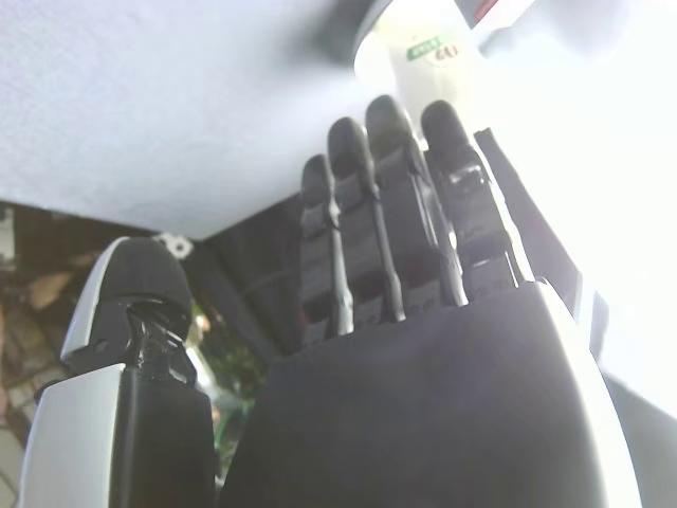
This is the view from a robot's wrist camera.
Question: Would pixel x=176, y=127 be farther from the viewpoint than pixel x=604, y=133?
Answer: Nope.

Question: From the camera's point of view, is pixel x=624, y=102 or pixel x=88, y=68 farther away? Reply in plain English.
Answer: As for pixel x=88, y=68 and pixel x=624, y=102, the farther away is pixel x=624, y=102.

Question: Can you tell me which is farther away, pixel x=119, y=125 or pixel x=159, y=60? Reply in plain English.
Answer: Seen from the camera, of pixel x=119, y=125 and pixel x=159, y=60 the further one is pixel x=119, y=125.

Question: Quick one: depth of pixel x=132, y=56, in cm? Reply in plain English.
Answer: Relative to the camera, pixel x=132, y=56 sits at a depth of 24.4 cm.

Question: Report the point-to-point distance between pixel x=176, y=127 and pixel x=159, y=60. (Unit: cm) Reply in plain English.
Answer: Taking depth into account, pixel x=176, y=127 and pixel x=159, y=60 are 9.7 cm apart.

